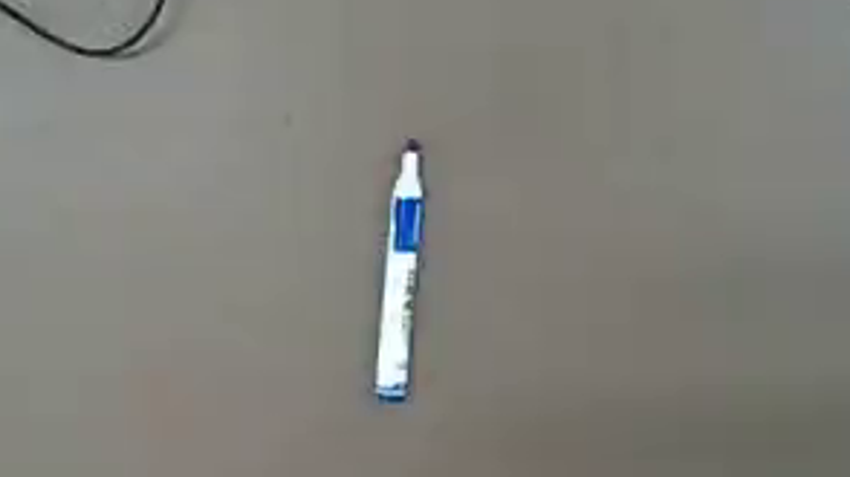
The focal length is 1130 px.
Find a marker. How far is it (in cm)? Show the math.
Location: (409, 192)
Opposite edges: (390, 401), (412, 141)
Size in the image = sqrt((412 - 390)^2 + (401 - 141)^2) = 261 px
Actual size: about 13.5 cm
Distance = focal length * actual size / size in the image = 1130 * 13.5 / 261 = 58.4 cm
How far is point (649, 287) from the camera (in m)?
0.588
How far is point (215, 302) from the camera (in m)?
0.599
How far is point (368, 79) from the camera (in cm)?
58.5
